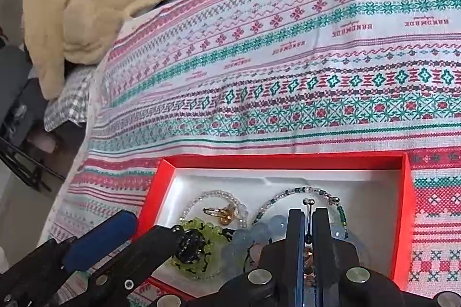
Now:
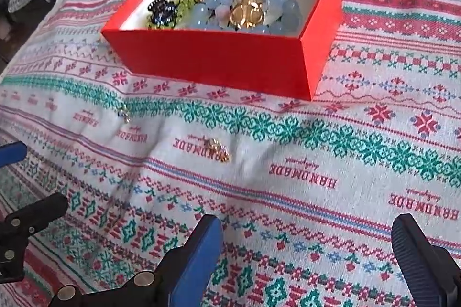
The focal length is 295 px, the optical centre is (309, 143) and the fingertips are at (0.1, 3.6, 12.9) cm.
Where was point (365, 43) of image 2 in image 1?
[453, 242]
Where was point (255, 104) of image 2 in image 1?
out of view
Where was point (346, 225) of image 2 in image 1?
out of view
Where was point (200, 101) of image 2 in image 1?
out of view
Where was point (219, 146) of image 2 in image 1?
out of view
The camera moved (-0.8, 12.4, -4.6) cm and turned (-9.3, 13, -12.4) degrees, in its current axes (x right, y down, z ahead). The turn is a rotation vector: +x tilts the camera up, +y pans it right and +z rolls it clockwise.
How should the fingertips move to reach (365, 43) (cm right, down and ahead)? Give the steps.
Same point in image 1: (453, 242)
Lens distortion: too large to triangulate
Estimated depth ≈ 22.2 cm
Right of the camera ≈ 4.4 cm
Down from the camera ≈ -7.9 cm
Offset = (right, down, depth) − fingertips = (4.4, -7.9, 22.2) − (0.1, 3.6, 12.9) = (4.3, -11.5, 9.3) cm
Is that point where the fingertips would close? no
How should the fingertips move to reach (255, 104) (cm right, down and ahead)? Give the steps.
Same point in image 1: out of view, so can't triangulate
Estimated depth ≈ 19.4 cm
Right of the camera ≈ -3.7 cm
Down from the camera ≈ -2.6 cm
Offset = (right, down, depth) − fingertips = (-3.7, -2.6, 19.4) − (0.1, 3.6, 12.9) = (-3.8, -6.2, 6.5) cm
Is that point where the fingertips would close? no
